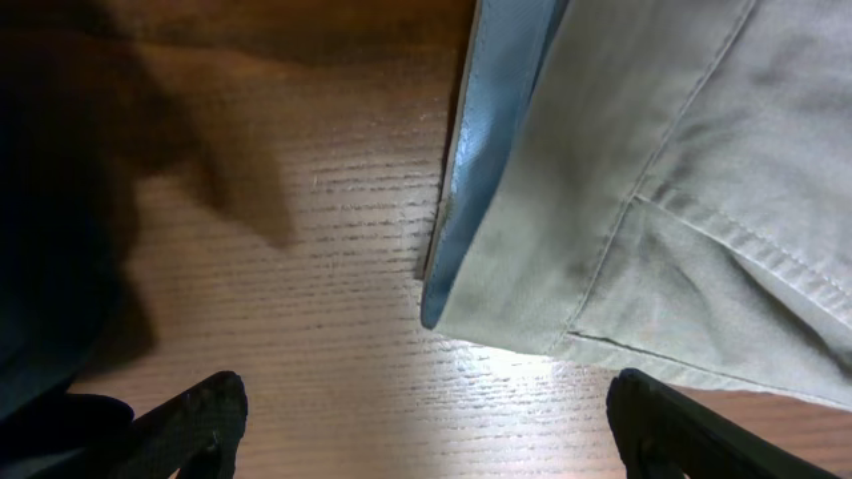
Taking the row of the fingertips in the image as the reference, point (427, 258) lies above it.
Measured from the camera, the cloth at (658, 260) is 12.2 cm away.
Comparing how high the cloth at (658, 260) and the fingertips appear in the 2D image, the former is higher.
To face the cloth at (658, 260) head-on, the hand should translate 6.6 cm to the right and 1.3 cm up.
